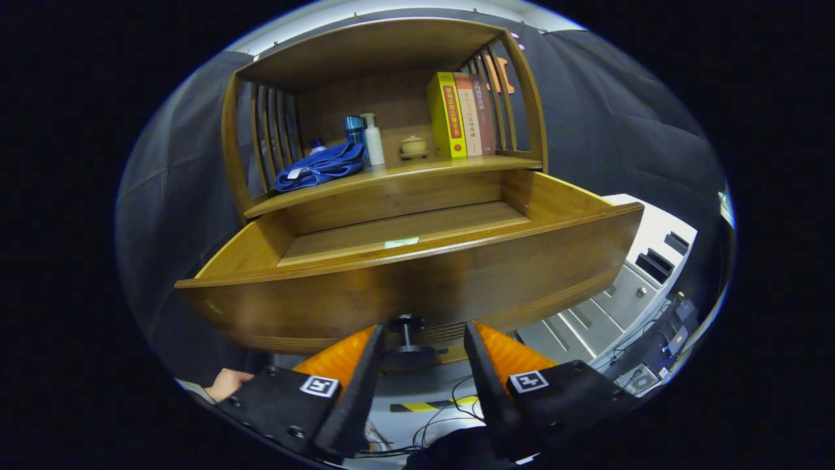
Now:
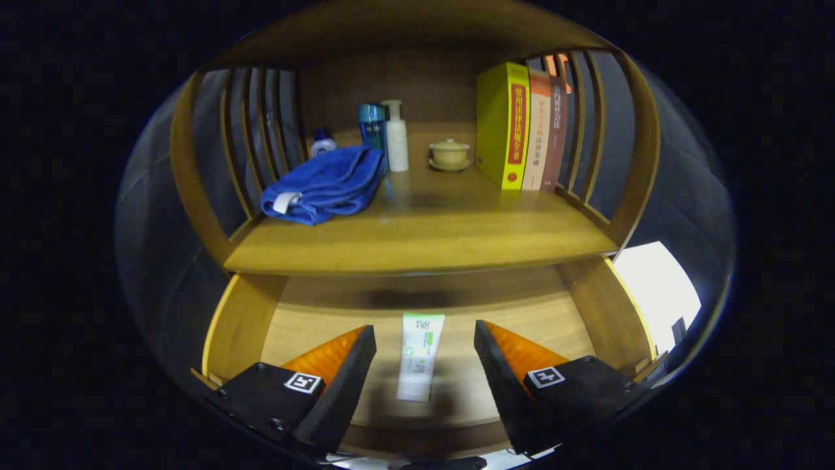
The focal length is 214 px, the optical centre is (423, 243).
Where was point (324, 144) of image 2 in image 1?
[319, 150]
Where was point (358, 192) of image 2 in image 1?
[349, 161]
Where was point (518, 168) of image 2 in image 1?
[461, 141]
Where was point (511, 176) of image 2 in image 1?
[457, 147]
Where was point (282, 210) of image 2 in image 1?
[294, 177]
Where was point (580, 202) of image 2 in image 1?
[511, 151]
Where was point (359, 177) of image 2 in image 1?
[349, 155]
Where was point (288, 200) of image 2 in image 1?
[298, 171]
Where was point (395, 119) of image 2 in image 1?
[371, 127]
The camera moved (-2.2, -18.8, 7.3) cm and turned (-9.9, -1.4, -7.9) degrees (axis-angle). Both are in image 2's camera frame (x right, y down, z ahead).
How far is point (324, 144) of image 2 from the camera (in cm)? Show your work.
In image 1: (319, 150)
Lens distortion: too large to triangulate
Depth ≈ 38.2 cm
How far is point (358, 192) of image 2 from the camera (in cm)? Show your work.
In image 1: (349, 161)
Lens distortion: too large to triangulate
Depth ≈ 27.2 cm
